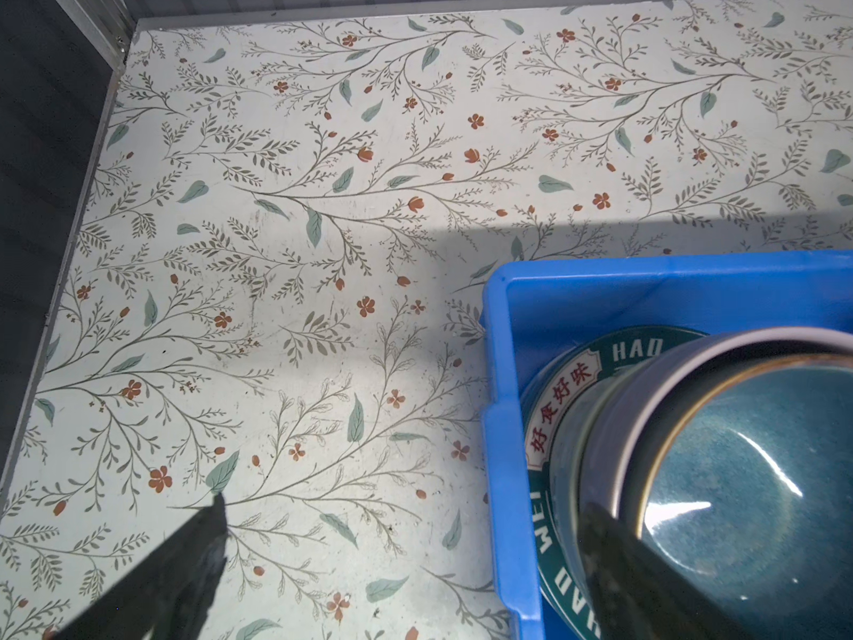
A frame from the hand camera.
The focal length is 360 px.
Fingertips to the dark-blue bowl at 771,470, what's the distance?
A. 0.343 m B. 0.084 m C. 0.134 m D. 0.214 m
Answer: D.
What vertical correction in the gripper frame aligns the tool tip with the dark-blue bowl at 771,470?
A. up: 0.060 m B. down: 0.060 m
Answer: B.
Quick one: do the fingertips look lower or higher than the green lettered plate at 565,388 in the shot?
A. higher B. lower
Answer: B.
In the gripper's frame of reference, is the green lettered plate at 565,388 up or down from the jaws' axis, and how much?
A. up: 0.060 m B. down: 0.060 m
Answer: B.
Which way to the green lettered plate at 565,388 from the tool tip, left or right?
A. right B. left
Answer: A.
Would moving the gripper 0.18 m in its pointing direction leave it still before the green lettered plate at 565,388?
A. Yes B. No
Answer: B.
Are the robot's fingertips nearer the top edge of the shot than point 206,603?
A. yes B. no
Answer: A.
